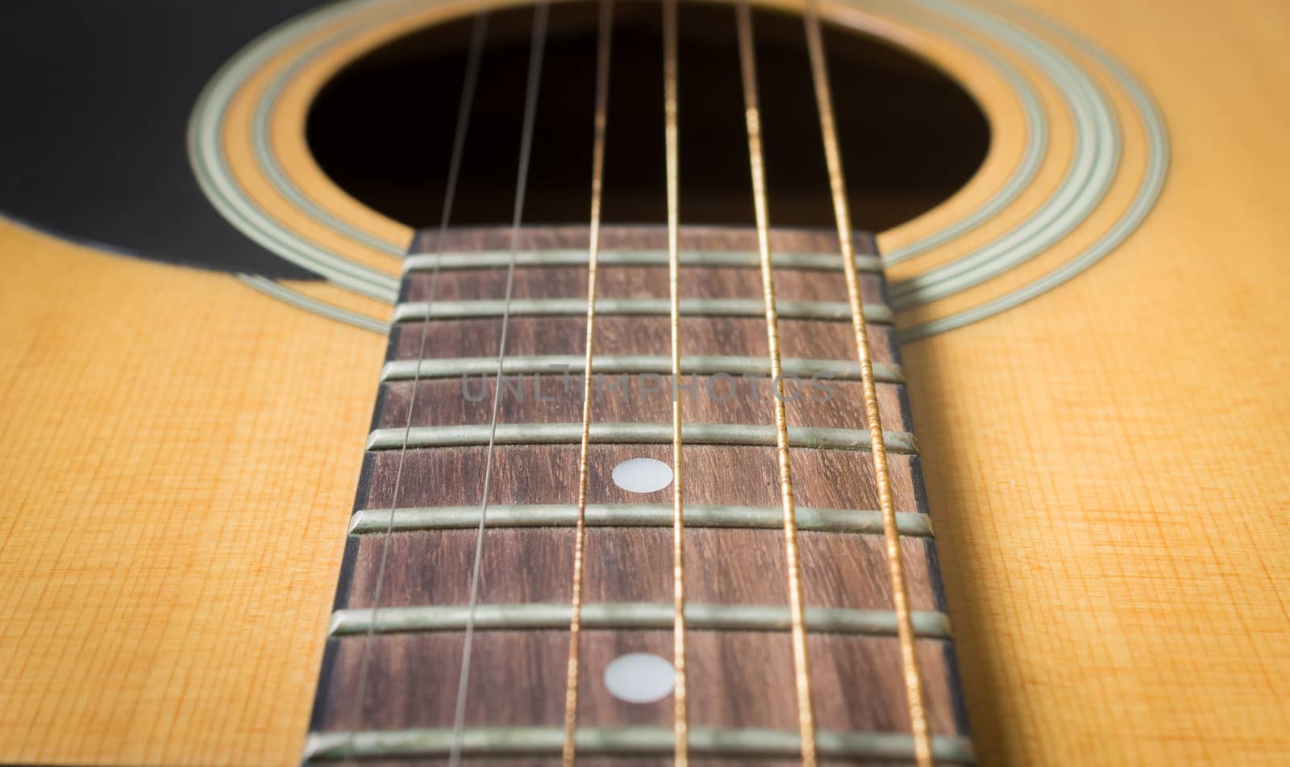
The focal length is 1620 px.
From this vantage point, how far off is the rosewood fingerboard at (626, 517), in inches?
6.2in
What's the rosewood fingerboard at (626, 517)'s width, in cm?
5.6cm
